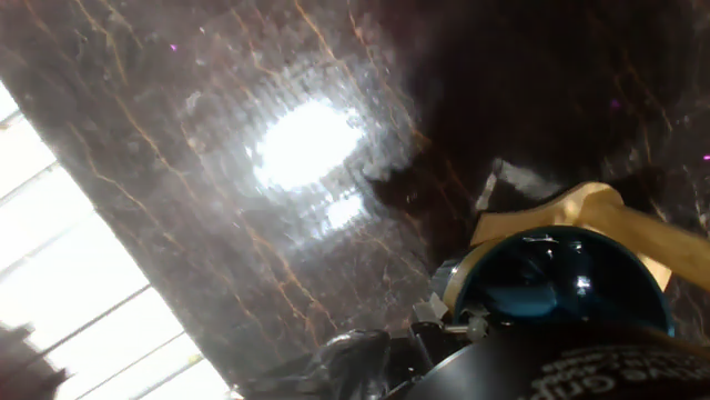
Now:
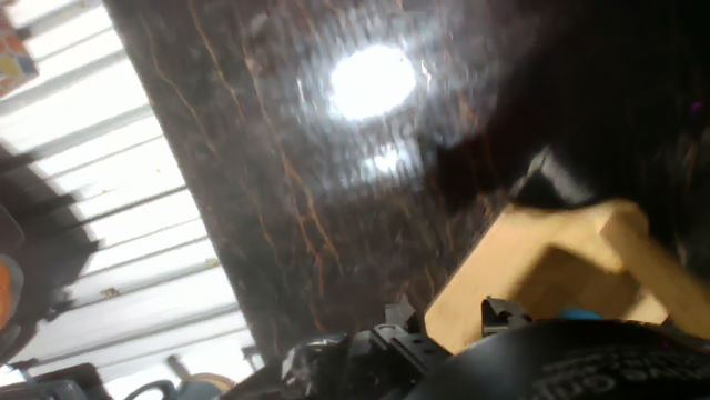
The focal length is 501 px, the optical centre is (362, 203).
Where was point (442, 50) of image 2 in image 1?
[382, 86]
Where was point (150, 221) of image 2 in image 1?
[118, 332]
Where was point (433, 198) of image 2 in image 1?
[409, 227]
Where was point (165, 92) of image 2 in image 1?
[107, 192]
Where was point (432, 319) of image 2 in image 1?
hidden
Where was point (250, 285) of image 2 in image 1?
[243, 369]
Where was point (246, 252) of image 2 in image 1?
[231, 336]
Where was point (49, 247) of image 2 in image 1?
[11, 390]
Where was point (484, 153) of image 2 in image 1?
[446, 173]
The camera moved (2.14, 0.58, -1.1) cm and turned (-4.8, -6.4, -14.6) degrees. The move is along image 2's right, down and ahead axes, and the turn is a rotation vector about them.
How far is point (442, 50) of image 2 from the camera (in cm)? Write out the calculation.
Match in image 1: (382, 86)
Lens distortion: small
Without the rotation = (382, 86) rotated by (4.8, 6.4, 14.6) degrees = (475, 56)
Shift in x = 475 − 442 = 33 px
Pixels from centre = 475 − 362 = 113 px
Depth = (focal length × move right − pixels from centre × move ahead) / shift = (501 × 2.14 − 113 × (-1.1)) / 33 = (1072.14 − (-124.3)) / 33 = 1196.44 / 33 = 36.3 cm
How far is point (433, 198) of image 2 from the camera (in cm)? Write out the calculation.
Match in image 1: (409, 227)
Lens distortion: small
Without the rotation = (409, 227) rotated by (4.8, 6.4, 14.6) degrees = (463, 204)
Shift in x = 463 − 433 = 30 px
Pixels from centre = 463 − 362 = 101 px
Depth = (focal length × move right − pixels from centre × move ahead) / shift = (501 × 2.14 − 101 × (-1.1)) / 30 = (1072.14 − (-111.1)) / 30 = 1183.24 / 30 = 39.4 cm
